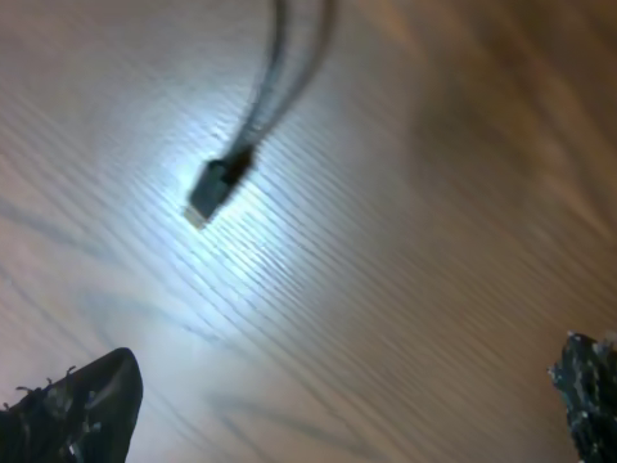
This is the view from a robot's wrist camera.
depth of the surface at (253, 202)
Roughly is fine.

21 centimeters.

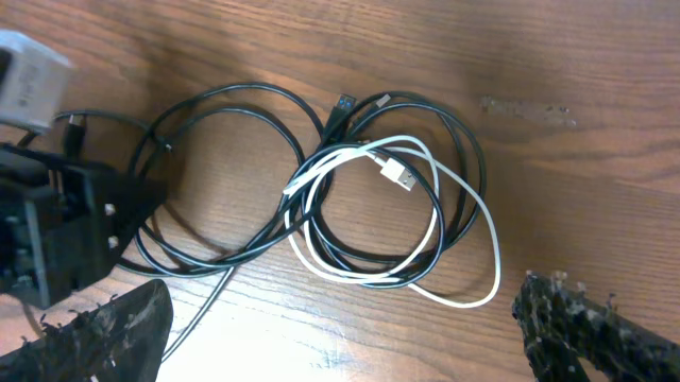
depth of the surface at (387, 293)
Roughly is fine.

27 centimeters.

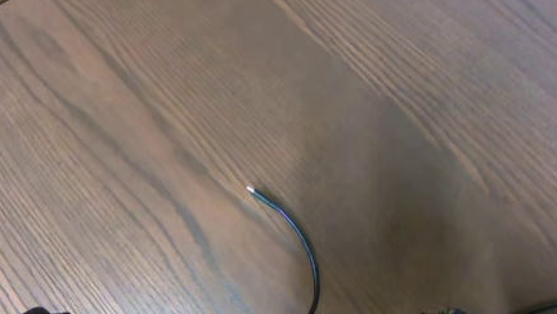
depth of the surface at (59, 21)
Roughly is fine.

46 centimeters.

